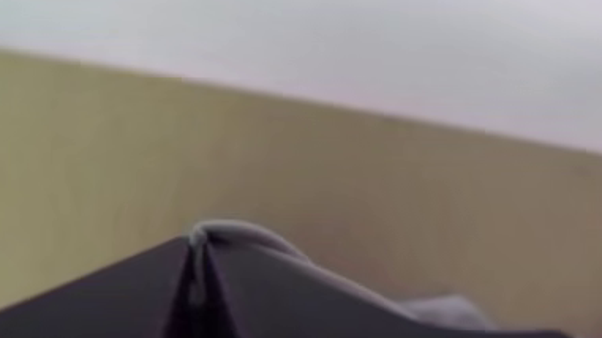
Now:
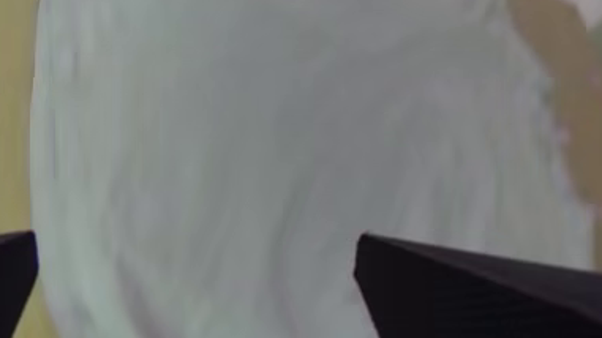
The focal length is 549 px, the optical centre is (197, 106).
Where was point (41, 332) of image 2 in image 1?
out of view
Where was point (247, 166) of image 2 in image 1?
out of view
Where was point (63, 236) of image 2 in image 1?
out of view
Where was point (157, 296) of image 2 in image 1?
out of view
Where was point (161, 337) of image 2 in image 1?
out of view
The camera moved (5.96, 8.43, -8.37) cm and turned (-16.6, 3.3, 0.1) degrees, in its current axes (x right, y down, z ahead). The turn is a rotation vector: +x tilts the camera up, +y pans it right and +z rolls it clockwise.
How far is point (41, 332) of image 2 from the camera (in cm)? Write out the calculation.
Match in image 1: out of view, so can't triangulate
Depth ≈ 32.3 cm
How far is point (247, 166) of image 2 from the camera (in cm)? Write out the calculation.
Match in image 1: out of view, so can't triangulate
Depth ≈ 43.2 cm
